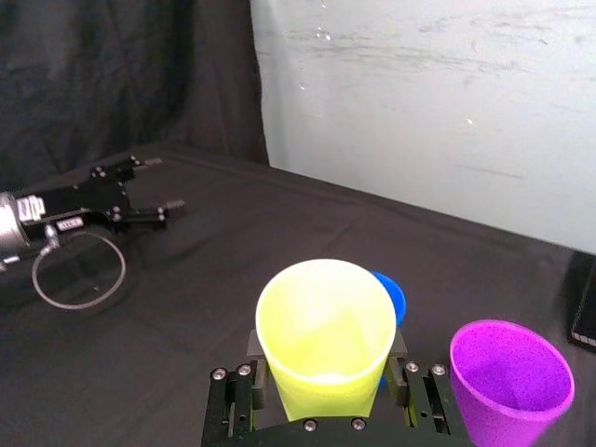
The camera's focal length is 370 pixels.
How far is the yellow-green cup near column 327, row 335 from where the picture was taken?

The camera depth at the yellow-green cup near column 327, row 335 is 186 millimetres.

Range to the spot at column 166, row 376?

The range from the camera to the spot at column 166, row 376 is 320 millimetres.

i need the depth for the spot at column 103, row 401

In this image, the depth of the spot at column 103, row 401 is roughly 303 millimetres.

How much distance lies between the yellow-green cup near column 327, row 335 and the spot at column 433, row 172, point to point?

A string stretched from the yellow-green cup near column 327, row 335 to the spot at column 433, row 172 would measure 662 millimetres.

